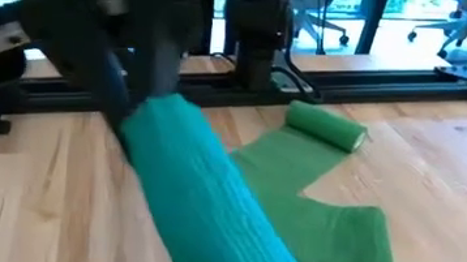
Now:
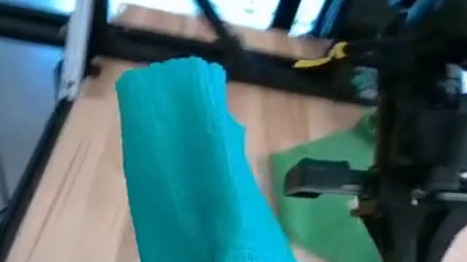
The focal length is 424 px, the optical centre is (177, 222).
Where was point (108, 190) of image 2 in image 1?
[33, 242]
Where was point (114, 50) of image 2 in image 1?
[21, 104]
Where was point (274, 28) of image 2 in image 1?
[182, 55]
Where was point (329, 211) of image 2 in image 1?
[284, 204]
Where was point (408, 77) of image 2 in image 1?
moved
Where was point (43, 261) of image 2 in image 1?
out of view
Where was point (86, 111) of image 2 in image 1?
out of view
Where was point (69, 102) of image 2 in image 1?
out of view
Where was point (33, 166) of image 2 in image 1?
out of view
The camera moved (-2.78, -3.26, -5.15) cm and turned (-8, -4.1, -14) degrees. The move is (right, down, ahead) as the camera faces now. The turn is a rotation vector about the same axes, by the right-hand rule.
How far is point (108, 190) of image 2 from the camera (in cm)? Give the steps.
Same point in image 1: (33, 242)
Lens distortion: small
Without the rotation = (33, 242) rotated by (8, 4.1, 14) degrees = (71, 152)
Shift in y = 152 - 190 = -38 px
Pixels from centre = 152 - 222 = -70 px
Depth = (focal length * move down - pixels from centre * move ahead) / shift = (424 * (-3.26) - (-70) * (-5.15)) / (-38) = (-1382.24 - 360.5) / (-38) = -1742.74 / (-38) = 45.9 cm
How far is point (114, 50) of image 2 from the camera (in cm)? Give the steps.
Same point in image 1: (21, 104)
Lens distortion: small
Without the rotation = (21, 104) rotated by (8, 4.1, 14) degrees = (88, 8)
Shift in y = 8 - 50 = -42 px
Pixels from centre = 8 - 222 = -214 px
Depth = (focal length * move down - pixels from centre * move ahead) / shift = (424 * (-3.26) - (-214) * (-5.15)) / (-42) = (-1382.24 - 1102.1) / (-42) = -2484.34 / (-42) = 59.2 cm
